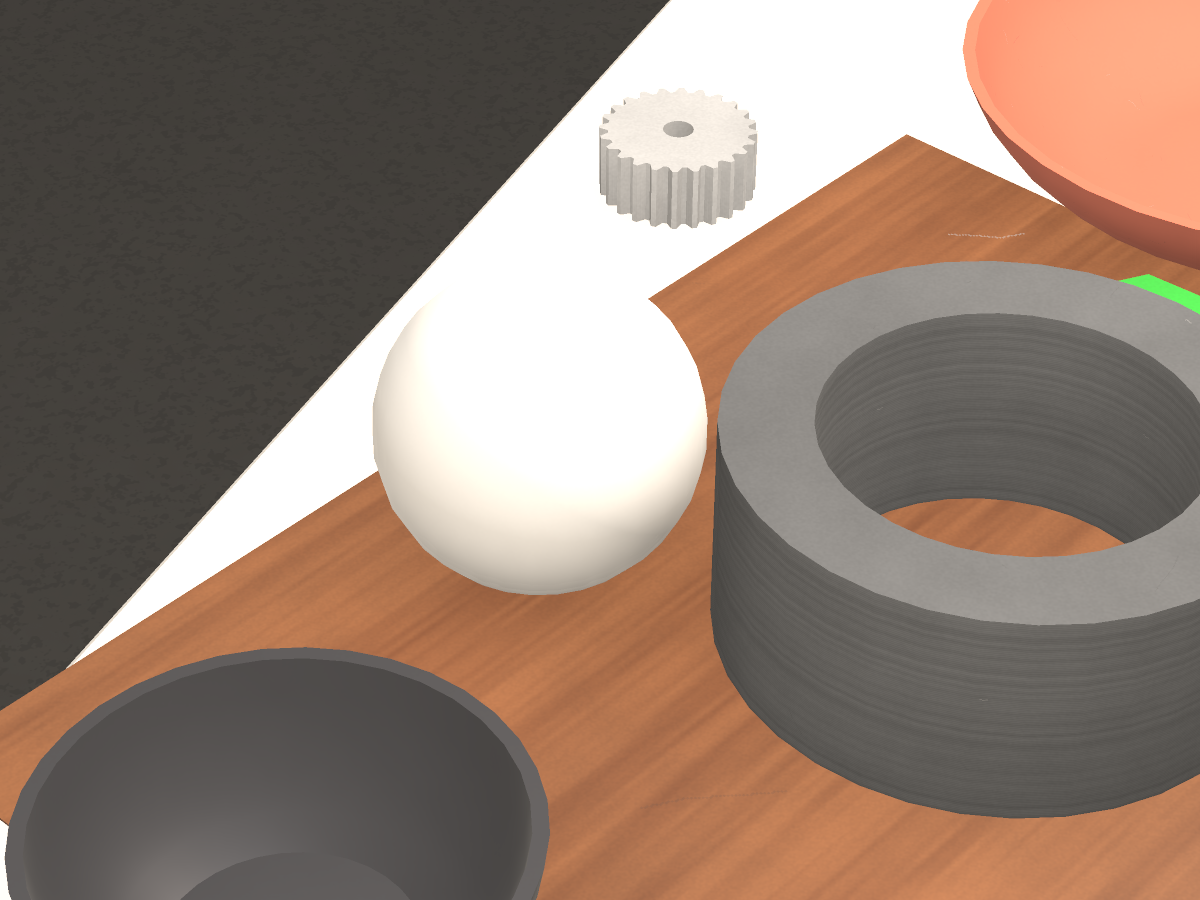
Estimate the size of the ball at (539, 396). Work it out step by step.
Physical size ≈ 6.5 cm
Edge pixels: (539, 259), (539, 594)
Size in the image = 594 - 259 = 335 px
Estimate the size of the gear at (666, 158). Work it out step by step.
Physical size ≈ 3.8 cm
Edge pixels: (599, 158), (756, 158)
Size in the image = 756 - 599 = 157 px
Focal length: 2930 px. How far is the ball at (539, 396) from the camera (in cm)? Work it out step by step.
Distance from the camera = focal length · physical size / size in the image = 2930 · 6.5 / 335 = 56.9 cm
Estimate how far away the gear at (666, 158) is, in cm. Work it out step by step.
Distance from the camera = focal length · physical size / size in the image = 2930 · 3.8 / 157 = 70.9 cm
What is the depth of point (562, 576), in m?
0.568
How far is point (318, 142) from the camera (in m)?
2.398
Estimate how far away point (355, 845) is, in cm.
53.1
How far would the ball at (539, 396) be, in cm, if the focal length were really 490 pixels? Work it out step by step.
Distance from the camera = focal length · physical size / size in the image = 490 · 6.5 / 335 = 9.5 cm
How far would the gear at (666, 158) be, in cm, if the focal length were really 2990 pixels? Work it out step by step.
Distance from the camera = focal length · physical size / size in the image = 2990 · 3.8 / 157 = 72.4 cm
